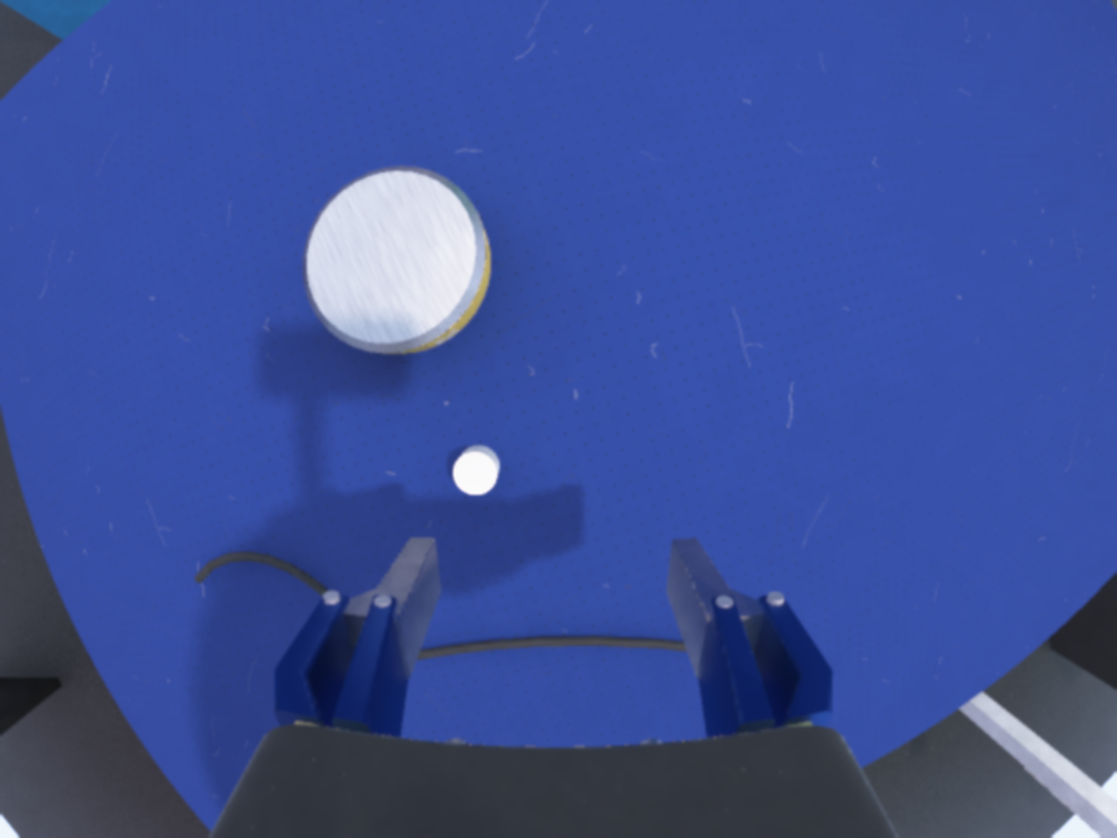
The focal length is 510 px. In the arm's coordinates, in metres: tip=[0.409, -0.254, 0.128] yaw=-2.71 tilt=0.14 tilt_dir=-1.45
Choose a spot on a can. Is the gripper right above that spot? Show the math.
Can: pixel (397, 261)
Where the gripper would land: (546, 499)
Offset right in the picture ≈ -0.064 m
Offset up in the picture ≈ 0.113 m
Picture right, in the arm's axes = (cos(yaw), sin(yaw)) = (cos(-2.71), sin(-2.71)) = (-0.908, -0.418)
Picture up, in the arm's axes = (-sin(yaw), cos(yaw)) = (0.418, -0.908)
Move = offset right × picture right + offset up × picture up = -0.064 × (-0.908, -0.418) + 0.113 × (0.418, -0.908) = (0.105, -0.076) m
Goal = tip + move = (0.409, -0.254) + (0.105, -0.076) = (0.514, -0.330) m
Length of the move = √(0.105² + (-0.076)²) = 0.130 m
Lined up (within 0.02 m)? 0.130 ≥ 0.02, so no
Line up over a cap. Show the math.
Cap: pixel (477, 470)
Where the gripper would land: (546, 499)
Offset right in the picture ≈ -0.032 m
Offset up in the picture ≈ 0.019 m
Picture right, in the arm's axes = (cos(yaw), sin(yaw)) = (cos(-2.71), sin(-2.71)) = (-0.908, -0.418)
Picture up, in the arm's axes = (-sin(yaw), cos(yaw)) = (0.418, -0.908)
Move = offset right × picture right + offset up × picture up = -0.032 × (-0.908, -0.418) + 0.019 × (0.418, -0.908) = (0.037, -0.004) m
Goal = tip + move = (0.409, -0.254) + (0.037, -0.004) = (0.446, -0.258) m
Length of the move = √(0.037² + (-0.004)²) = 0.037 m
Lined up before moving (within 0.02 m)? 0.037 ≥ 0.02, so no
